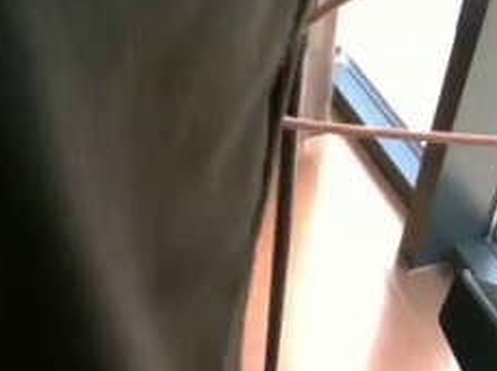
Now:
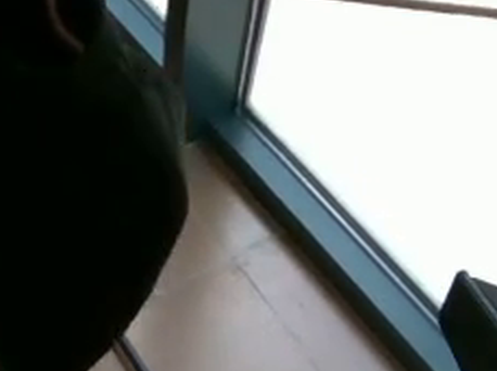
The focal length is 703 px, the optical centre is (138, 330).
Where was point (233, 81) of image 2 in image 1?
[487, 212]
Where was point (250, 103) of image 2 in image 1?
out of view
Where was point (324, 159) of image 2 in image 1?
out of view
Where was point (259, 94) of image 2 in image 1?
out of view
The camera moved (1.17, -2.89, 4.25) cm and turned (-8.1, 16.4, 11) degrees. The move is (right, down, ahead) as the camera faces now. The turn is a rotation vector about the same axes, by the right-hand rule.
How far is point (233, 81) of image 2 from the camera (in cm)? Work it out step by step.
Match in image 1: (487, 212)
Lens distortion: small
Without the rotation = (487, 212) rotated by (8.1, -16.4, -11) degrees = (235, 78)
Shift in y = 78 − 81 = -3 px, too small to triangulate
Estimated depth ≈ 136.8 cm
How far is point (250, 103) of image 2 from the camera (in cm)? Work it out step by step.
Match in image 1: out of view, so can't triangulate
Estimated depth ≈ 145.2 cm
